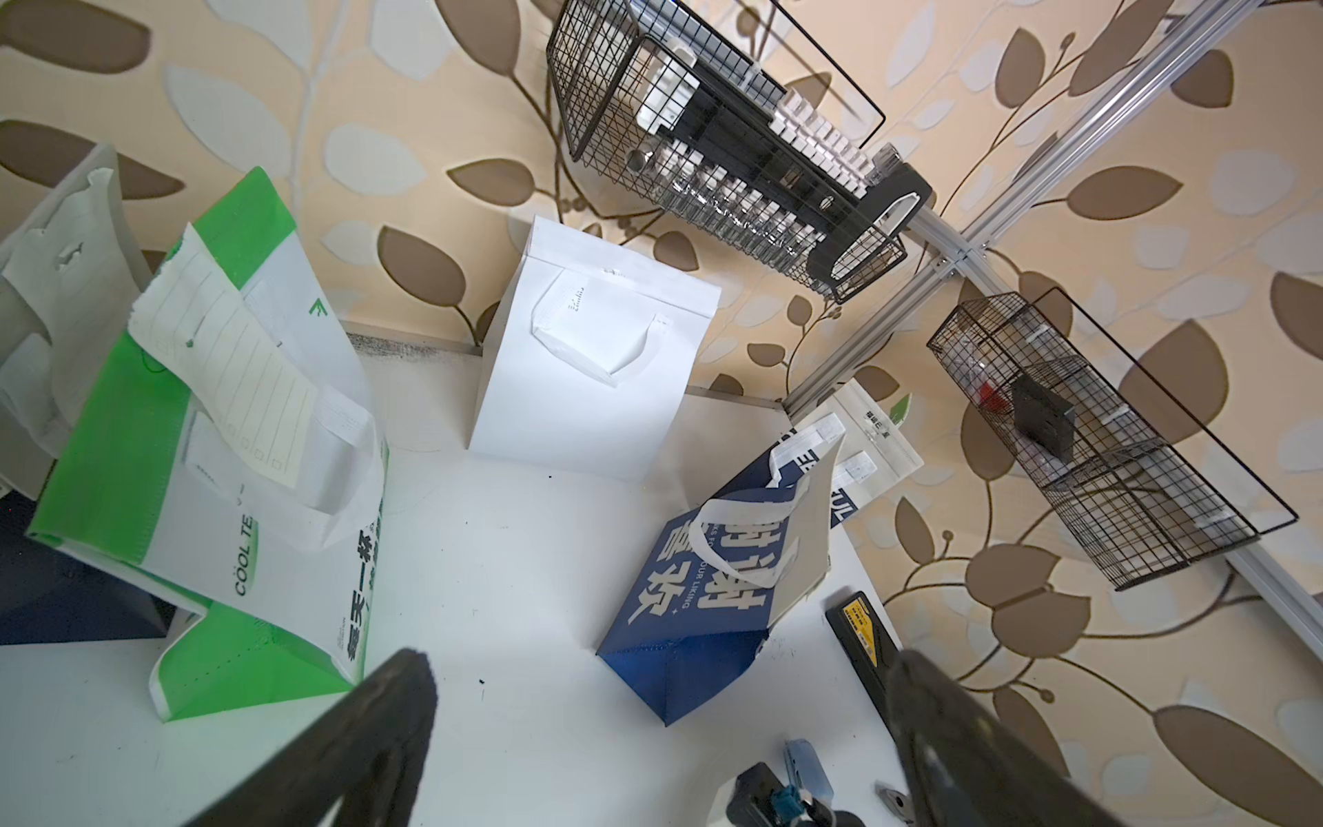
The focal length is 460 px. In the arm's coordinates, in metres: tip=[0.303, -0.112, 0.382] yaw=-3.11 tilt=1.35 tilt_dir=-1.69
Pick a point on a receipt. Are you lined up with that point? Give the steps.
Receipt: pixel (229, 358)
Going straight down, the gripper lands: below the picture
Gap right in the picture: about -0.162 m
Gap up in the picture: about 0.152 m
Picture right, in the arm's axes = (cos(yaw), sin(yaw)) = (cos(-3.11), sin(-3.11)) = (-1.000, -0.032)
Picture up, in the arm's axes = (-sin(yaw), cos(yaw)) = (0.032, -1.000)
Move = gap right * picture right + gap up * picture up = -0.162 * (-1.000, -0.032) + 0.152 * (0.032, -1.000) = (0.167, -0.147) m
New position = tip + move = (0.303, -0.112) + (0.167, -0.147) = (0.470, -0.259) m
Distance to move = sqrt(0.167^2 + (-0.147)^2) = 0.222 m
Lined up (within 0.02 m)? 0.222 >= 0.02, so no
